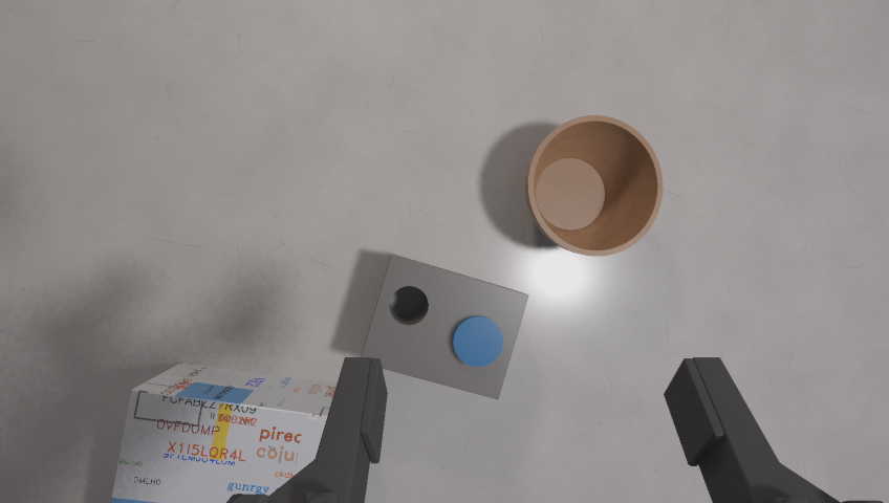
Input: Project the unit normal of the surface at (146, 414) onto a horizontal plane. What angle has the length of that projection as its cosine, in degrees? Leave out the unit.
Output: 90
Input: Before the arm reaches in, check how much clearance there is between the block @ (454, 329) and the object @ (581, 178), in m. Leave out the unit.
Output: 0.045
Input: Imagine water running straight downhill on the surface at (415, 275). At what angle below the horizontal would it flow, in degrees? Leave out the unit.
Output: 0
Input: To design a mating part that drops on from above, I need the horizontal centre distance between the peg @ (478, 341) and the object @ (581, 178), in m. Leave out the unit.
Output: 0.151
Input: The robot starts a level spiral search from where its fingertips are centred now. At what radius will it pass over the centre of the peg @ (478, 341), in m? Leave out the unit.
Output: 0.047
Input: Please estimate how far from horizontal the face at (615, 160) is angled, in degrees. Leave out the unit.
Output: 67
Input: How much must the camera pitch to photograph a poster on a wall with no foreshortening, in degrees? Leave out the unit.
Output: 83
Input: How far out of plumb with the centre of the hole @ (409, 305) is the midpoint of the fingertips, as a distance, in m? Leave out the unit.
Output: 0.024
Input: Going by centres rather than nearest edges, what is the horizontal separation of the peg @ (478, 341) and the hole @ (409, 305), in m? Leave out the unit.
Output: 0.059
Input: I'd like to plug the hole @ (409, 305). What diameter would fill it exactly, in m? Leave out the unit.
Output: 0.030
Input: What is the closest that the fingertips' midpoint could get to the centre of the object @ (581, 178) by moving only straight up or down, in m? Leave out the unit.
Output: 0.149
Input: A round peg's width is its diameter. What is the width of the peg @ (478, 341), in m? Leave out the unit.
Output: 0.038
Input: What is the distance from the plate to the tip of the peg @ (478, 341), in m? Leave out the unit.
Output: 0.006
